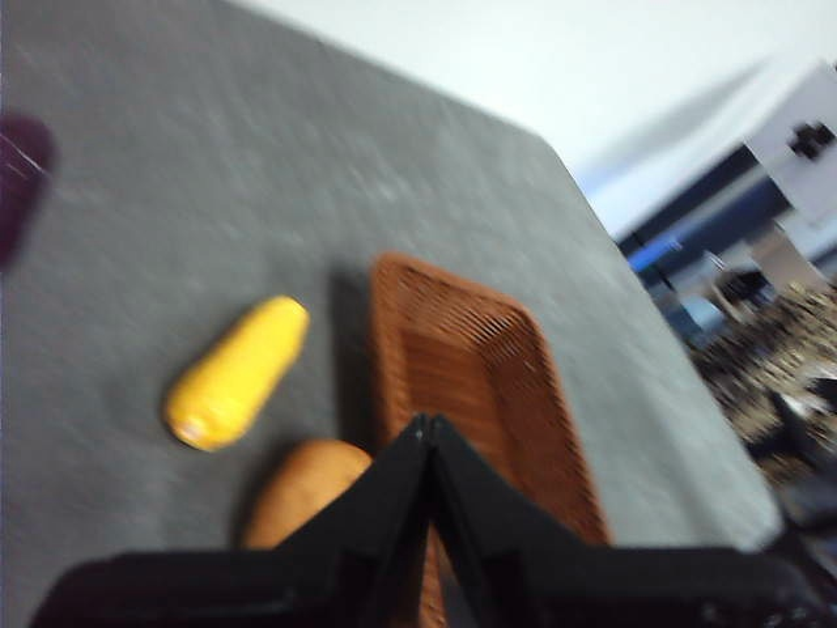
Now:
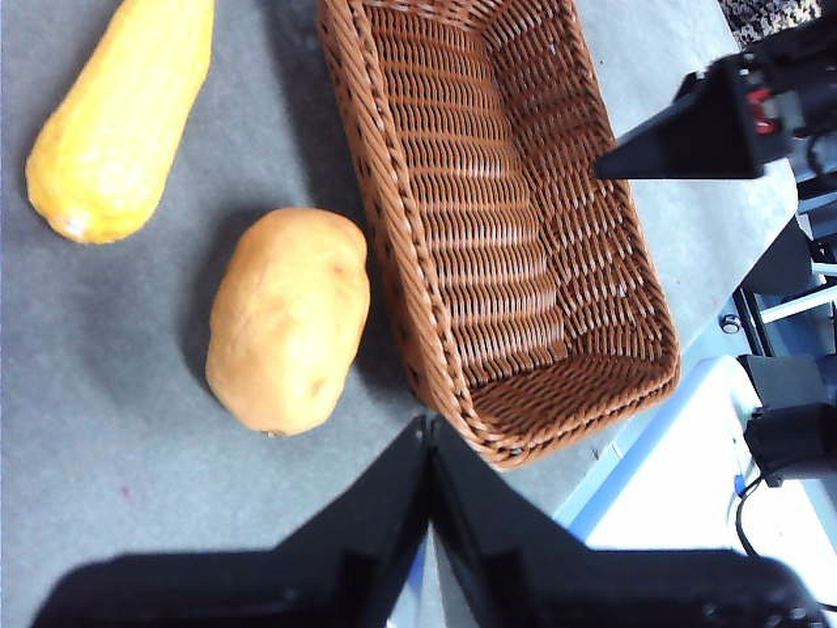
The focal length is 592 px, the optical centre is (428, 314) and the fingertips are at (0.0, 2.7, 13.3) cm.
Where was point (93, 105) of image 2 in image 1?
[219, 362]
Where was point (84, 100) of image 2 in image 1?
[214, 358]
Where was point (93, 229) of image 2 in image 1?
[200, 434]
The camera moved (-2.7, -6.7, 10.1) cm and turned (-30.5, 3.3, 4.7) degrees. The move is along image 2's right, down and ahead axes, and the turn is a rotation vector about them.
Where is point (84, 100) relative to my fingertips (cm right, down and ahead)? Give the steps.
Same point in image 1: (214, 358)
Lens distortion: small
Without the rotation = (214, 358) rotated by (30.5, -3.3, -4.7) degrees = (140, 42)
Parallax in y = 42 - 100 = -58 px
Pixels from centre = 42 - 314 = -272 px
Depth = (focal length * move down - pixels from centre * move ahead) / parallax = (592 * (-6.7) - (-272) * 10.1) / (-58) = (-3966.4 - (-2747.2)) / (-58) = -1219.2 / (-58) = 21.0 cm
Right of the camera = (x - centre x) * depth / focal length = (84 - 428) * 21.0 / 592 = -12.2 cm
Down from the camera = (y - centre y) * depth / focal length = (100 - 314) * 21.0 / 592 = -7.6 cm
From the fingertips = (right, down, depth) - fingertips = (-12.2, -7.6, 21.0) - (0.0, 2.7, 13.3) = (-12.2, -10.3, 7.7) cm
If I closed now, would that point be between the fingertips? no
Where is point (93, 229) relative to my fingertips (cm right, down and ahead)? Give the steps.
Same point in image 1: (200, 434)
Lens distortion: small
Without the rotation = (200, 434) rotated by (30.5, -3.3, -4.7) degrees = (150, 131)
Parallax in y = 131 - 229 = -98 px
Pixels from centre = 131 - 314 = -183 px
Depth = (focal length * move down - pixels from centre * move ahead) / parallax = (592 * (-6.7) - (-183) * 10.1) / (-98) = (-3966.4 - (-1848.3)) / (-98) = -2118.1 / (-98) = 21.6 cm
Right of the camera = (x - centre x) * depth / focal length = (93 - 428) * 21.6 / 592 = -12.2 cm
Down from the camera = (y - centre y) * depth / focal length = (229 - 314) * 21.6 / 592 = -3.1 cm
From the fingertips = (right, down, depth) - fingertips = (-12.2, -3.1, 21.6) - (0.0, 2.7, 13.3) = (-12.2, -5.8, 8.3) cm
If I closed now, would that point be between the fingertips? no
